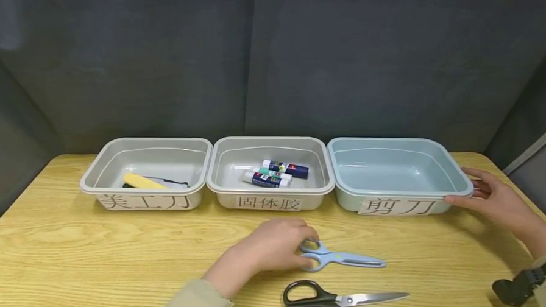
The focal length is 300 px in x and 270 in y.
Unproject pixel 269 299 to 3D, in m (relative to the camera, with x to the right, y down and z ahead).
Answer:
(-0.007, 0.230, 0.449)

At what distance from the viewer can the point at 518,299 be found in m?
0.410

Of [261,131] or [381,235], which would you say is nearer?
[381,235]

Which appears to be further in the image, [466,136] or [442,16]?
[466,136]

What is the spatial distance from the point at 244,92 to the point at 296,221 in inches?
10.79

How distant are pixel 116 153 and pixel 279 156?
1.120ft

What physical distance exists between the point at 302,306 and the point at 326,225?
15.4cm

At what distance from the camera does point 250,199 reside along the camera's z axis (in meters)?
0.534

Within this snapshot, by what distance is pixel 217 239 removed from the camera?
0.519m

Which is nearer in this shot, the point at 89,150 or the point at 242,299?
the point at 242,299

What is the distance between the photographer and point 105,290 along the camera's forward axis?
0.454 metres

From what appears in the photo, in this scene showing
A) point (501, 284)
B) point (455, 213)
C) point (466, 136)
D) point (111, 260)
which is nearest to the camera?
point (501, 284)

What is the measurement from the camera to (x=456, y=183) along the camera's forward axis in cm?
54.6

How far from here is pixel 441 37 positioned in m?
0.486

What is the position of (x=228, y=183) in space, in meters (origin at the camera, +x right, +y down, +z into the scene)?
(-0.090, 0.066, 0.605)

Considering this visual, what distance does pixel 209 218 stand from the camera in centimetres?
55.3

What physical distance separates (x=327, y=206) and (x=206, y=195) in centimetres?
23.1

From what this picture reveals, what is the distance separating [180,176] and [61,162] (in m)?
0.314

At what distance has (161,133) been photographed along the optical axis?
0.629 m

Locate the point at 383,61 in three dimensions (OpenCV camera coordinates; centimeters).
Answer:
(18.9, -17.7, 51.4)

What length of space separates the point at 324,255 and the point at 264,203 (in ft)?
0.433

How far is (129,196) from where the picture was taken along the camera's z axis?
52.2 centimetres

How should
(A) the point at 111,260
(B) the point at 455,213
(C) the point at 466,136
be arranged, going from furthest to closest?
(C) the point at 466,136, (B) the point at 455,213, (A) the point at 111,260
